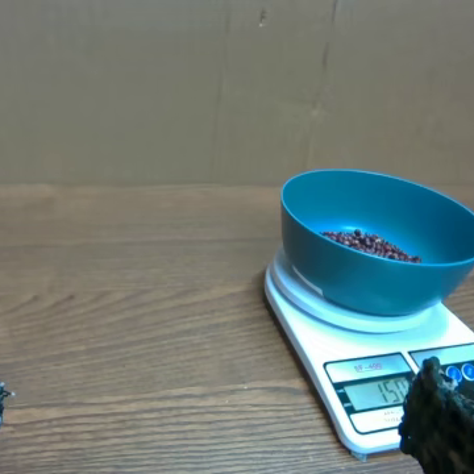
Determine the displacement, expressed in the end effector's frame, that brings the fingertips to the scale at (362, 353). Go 11.3 centimetres right, 14.6 centimetres down and 17.9 centimetres forward.
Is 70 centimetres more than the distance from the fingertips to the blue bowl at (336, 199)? yes
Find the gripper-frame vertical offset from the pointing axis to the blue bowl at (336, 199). The gripper should go 8.3 centimetres down.
